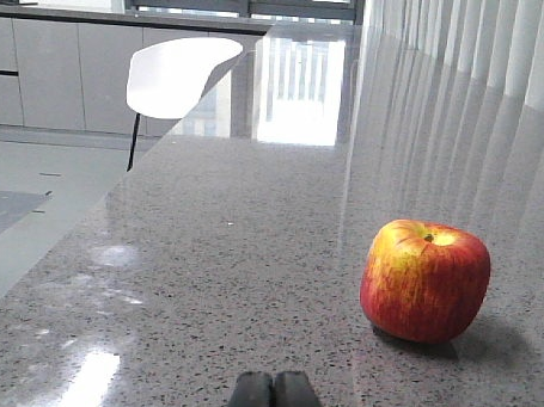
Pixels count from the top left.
What's the camera depth reading for the apple?
A) 318 millimetres
B) 222 millimetres
A) 318 millimetres
The apple width?
A) 41 millimetres
B) 67 millimetres
C) 16 millimetres
D) 26 millimetres
B) 67 millimetres
